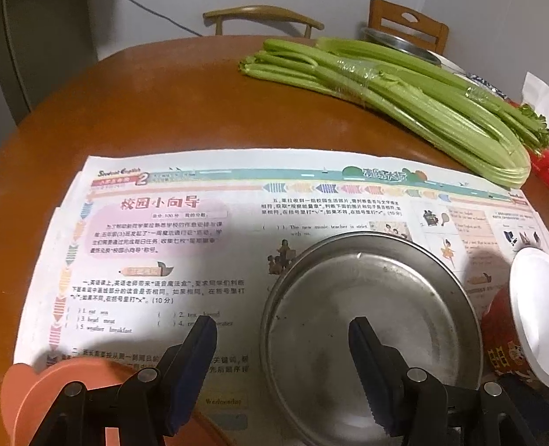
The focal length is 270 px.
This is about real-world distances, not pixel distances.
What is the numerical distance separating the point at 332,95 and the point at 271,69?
0.086m

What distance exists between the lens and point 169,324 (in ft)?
0.448

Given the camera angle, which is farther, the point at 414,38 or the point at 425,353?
the point at 414,38

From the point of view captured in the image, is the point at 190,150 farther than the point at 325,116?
No

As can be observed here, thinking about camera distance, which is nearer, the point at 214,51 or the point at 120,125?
the point at 120,125

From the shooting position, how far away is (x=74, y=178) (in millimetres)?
195

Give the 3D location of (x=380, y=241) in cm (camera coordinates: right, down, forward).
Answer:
(6.9, 1.1, 16.8)

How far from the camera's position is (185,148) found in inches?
8.89

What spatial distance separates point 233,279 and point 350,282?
7.3cm

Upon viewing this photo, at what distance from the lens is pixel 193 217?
0.597 ft

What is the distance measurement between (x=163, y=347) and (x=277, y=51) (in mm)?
357

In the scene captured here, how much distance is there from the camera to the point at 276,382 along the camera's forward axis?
0.119m

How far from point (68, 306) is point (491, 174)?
43.6cm

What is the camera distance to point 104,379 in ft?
0.290

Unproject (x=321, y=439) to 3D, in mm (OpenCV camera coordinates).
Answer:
(23, 108, 103)

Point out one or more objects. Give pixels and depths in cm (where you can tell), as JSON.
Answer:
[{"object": "round wooden table", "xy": [136, 96], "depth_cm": 28.6}, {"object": "round steel plate", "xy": [327, 339], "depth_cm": 14.0}, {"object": "orange plate", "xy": [40, 394]}, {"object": "newspaper", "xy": [158, 258], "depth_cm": 16.1}, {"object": "red outer wall", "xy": [504, 325], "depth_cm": 11.7}]

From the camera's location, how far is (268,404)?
0.381ft

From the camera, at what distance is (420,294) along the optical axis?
0.161 m
